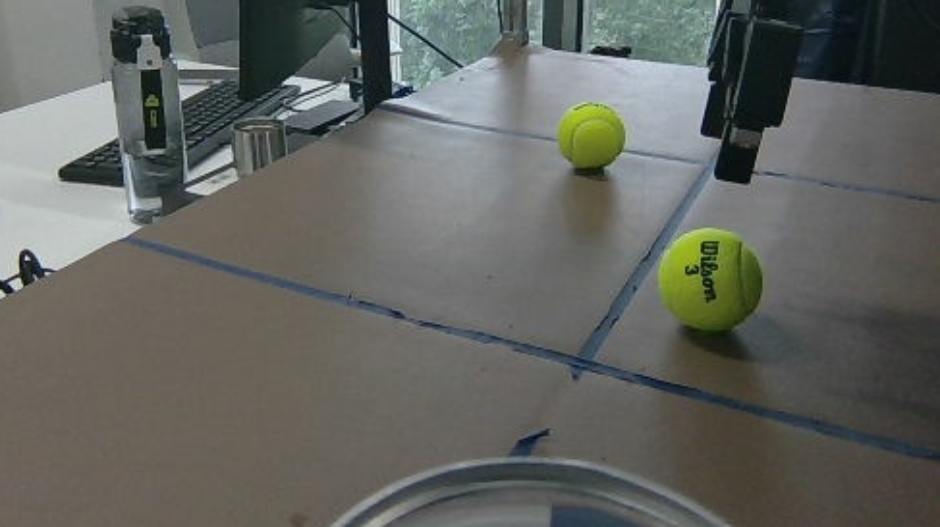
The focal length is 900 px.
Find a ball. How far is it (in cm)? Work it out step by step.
Location: (707, 269)
Edge pixels: (710, 228), (710, 331)
Size in the image = 331 - 228 = 103 px
Actual size ~ 6.7 cm
Distance = focal length * actual size / size in the image = 900 * 6.7 / 103 = 58.5 cm
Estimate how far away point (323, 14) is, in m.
1.23
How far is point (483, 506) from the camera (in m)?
0.45
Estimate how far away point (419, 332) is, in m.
0.61
